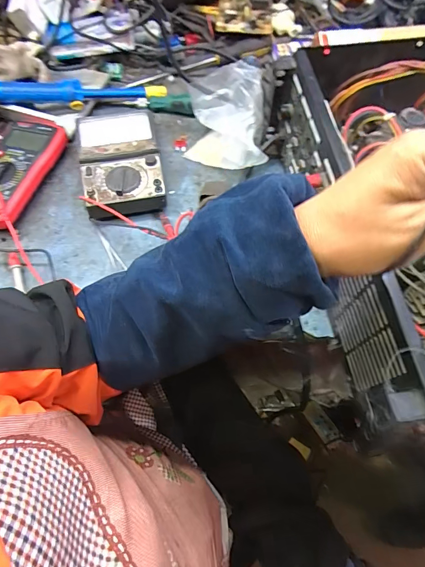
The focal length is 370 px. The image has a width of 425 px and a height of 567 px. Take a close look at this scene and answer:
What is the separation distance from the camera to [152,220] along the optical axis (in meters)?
0.520

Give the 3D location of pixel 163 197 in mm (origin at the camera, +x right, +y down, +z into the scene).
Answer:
(-67, -115, 493)

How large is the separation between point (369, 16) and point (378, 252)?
724 millimetres

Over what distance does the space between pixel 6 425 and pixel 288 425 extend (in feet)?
3.485

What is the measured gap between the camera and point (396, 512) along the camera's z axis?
3.488 ft

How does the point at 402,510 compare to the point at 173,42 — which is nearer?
the point at 173,42

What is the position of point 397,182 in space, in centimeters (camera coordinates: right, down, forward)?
(9.4, -5.1, 19.3)

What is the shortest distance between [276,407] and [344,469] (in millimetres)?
276

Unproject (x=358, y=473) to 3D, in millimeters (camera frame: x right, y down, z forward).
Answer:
(446, 585, 1136)

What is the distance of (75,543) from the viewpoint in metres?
0.222

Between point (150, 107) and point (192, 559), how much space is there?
618mm

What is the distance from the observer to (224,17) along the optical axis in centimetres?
66.4

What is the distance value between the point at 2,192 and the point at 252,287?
15.84 inches

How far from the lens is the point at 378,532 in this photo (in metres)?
1.058

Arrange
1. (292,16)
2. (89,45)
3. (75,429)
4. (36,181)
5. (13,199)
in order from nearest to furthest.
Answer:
(75,429) < (13,199) < (36,181) < (89,45) < (292,16)

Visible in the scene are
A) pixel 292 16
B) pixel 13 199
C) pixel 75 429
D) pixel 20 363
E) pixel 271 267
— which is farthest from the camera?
pixel 292 16

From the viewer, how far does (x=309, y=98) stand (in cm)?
43.4

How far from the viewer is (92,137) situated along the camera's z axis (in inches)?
21.96

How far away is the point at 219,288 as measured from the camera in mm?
257

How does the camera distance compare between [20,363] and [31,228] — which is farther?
[31,228]

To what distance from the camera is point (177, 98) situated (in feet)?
1.978

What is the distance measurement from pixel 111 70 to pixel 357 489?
4.148 ft
